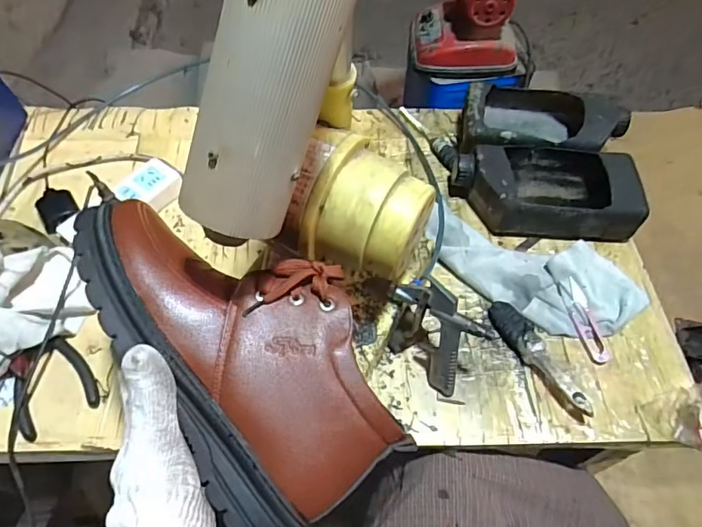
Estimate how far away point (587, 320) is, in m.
0.558
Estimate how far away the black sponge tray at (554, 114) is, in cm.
69.2
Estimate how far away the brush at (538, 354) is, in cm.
53.1
